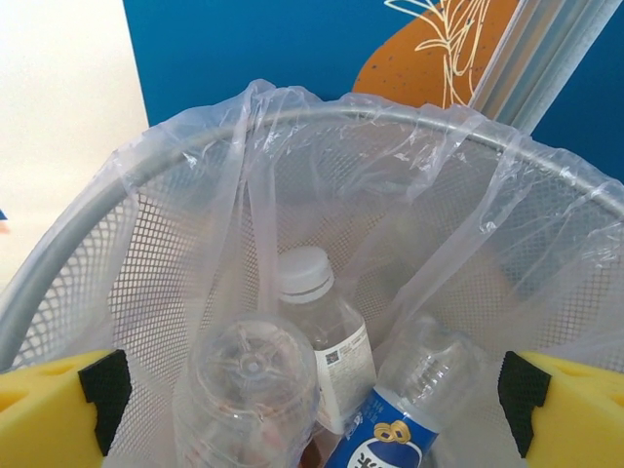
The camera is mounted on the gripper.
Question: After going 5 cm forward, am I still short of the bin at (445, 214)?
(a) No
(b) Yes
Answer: b

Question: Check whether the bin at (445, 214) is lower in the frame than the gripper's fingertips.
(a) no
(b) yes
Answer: a

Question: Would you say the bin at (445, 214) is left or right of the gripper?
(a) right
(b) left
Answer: a

